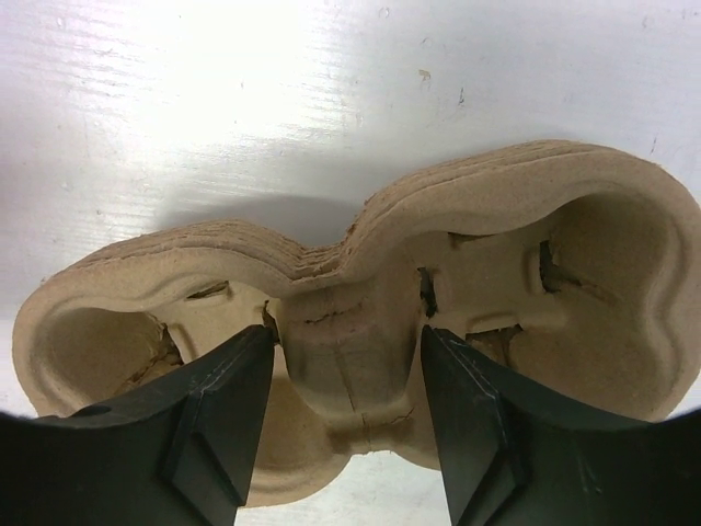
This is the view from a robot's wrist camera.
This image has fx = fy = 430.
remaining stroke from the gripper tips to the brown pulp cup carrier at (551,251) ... 21 mm
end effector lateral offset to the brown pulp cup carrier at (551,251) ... right 76 mm
